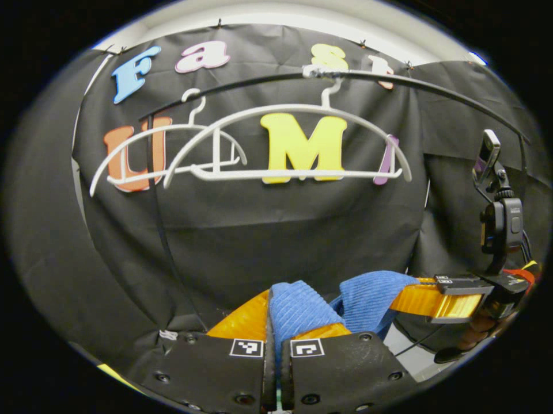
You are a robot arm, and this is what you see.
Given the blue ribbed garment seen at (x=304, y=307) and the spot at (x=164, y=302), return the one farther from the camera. the spot at (x=164, y=302)
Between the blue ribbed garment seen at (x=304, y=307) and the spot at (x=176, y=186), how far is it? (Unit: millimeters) around 624 mm
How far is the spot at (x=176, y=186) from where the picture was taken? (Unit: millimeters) around 577 mm
